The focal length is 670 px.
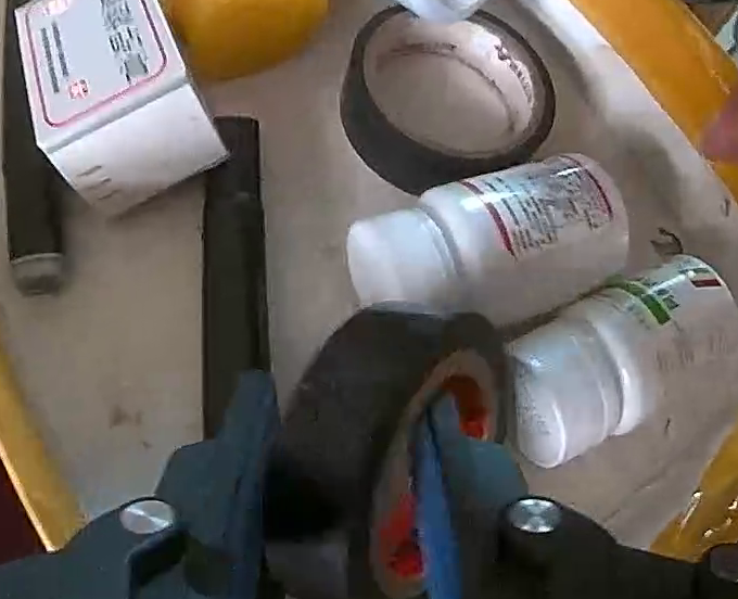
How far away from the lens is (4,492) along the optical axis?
12.8 cm

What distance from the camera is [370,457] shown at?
0.316 ft

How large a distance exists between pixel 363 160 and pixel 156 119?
0.06 metres

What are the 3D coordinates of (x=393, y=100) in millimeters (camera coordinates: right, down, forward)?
(7, -53, 175)

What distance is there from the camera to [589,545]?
0.08 m

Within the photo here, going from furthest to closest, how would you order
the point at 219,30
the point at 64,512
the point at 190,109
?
the point at 219,30 > the point at 190,109 > the point at 64,512

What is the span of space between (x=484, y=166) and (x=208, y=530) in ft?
0.37

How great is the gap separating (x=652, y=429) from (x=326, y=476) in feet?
0.34

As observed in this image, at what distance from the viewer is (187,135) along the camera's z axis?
136 mm

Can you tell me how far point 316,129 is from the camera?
0.572 feet

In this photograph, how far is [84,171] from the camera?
12.9 centimetres

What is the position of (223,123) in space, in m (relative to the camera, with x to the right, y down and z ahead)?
(-0.035, -0.042, 0.156)

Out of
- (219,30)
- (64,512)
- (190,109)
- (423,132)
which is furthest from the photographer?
(423,132)

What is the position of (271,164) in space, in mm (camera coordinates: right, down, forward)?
(-25, -35, 168)

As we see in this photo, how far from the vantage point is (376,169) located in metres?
0.17

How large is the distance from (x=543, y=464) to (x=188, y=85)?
0.365ft

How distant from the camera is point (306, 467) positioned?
0.322 ft

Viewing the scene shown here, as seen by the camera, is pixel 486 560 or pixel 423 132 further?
pixel 423 132

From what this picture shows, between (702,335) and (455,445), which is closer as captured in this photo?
(455,445)

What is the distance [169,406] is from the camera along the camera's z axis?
0.14m

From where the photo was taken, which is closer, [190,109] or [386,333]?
[386,333]

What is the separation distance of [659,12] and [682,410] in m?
0.11

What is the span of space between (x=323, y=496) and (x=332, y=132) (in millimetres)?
108
